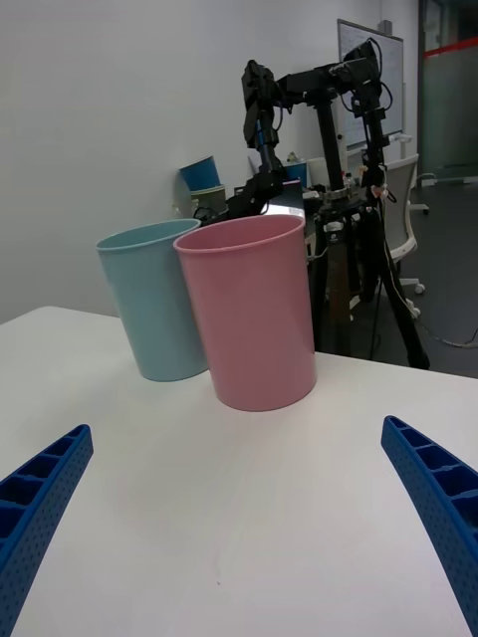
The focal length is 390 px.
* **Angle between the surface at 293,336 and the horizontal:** 89 deg
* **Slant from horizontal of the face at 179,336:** 89 deg
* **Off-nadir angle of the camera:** 66 deg
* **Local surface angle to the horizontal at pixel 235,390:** 90 deg
